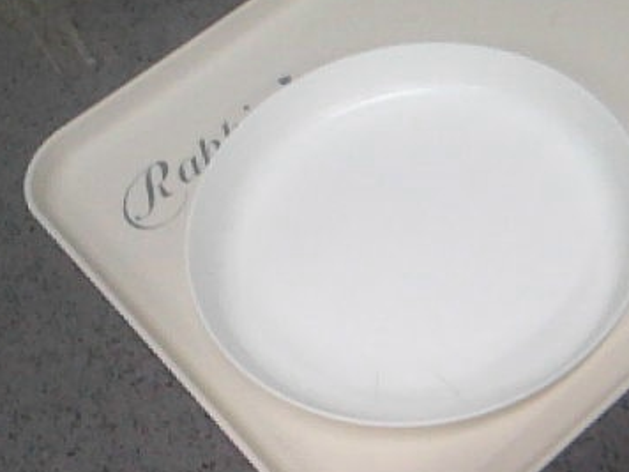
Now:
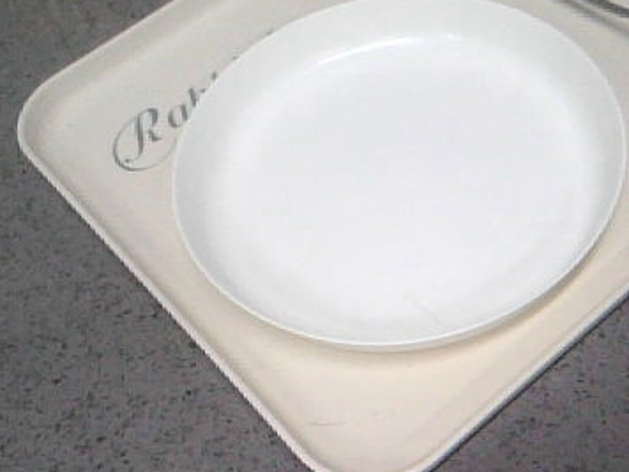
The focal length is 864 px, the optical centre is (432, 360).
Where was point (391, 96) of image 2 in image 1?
[406, 148]
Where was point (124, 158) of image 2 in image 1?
[134, 215]
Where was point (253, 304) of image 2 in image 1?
[269, 375]
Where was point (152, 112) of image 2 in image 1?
[162, 165]
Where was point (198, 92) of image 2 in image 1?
[210, 144]
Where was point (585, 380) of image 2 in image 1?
[609, 455]
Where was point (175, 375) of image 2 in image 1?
[191, 448]
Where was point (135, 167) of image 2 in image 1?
[145, 225]
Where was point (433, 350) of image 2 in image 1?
[454, 423]
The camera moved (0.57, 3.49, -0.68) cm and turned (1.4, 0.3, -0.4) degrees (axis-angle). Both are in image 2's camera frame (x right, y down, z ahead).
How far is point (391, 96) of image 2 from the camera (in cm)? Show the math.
Match in image 1: (406, 148)
Lens distortion: small
Without the rotation = (406, 148) rotated by (-1.4, -0.3, 0.4) degrees = (403, 170)
Shift in y = 170 - 96 = 74 px
Pixels from centre = 170 - 360 = -190 px
Depth = (focal length * move down - pixels from centre * move ahead) / shift = (864 * 3.49 - (-190) * (-0.68)) / 74 = (3015.36 - 129.2) / 74 = 2886.16 / 74 = 39.0 cm
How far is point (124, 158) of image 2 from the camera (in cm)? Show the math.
Match in image 1: (134, 215)
Lens distortion: small
Without the rotation = (134, 215) rotated by (-1.4, -0.3, 0.4) degrees = (131, 234)
Shift in y = 234 - 158 = 76 px
Pixels from centre = 234 - 360 = -126 px
Depth = (focal length * move down - pixels from centre * move ahead) / shift = (864 * 3.49 - (-126) * (-0.68)) / 76 = (3015.36 - 85.68) / 76 = 2929.68 / 76 = 38.5 cm
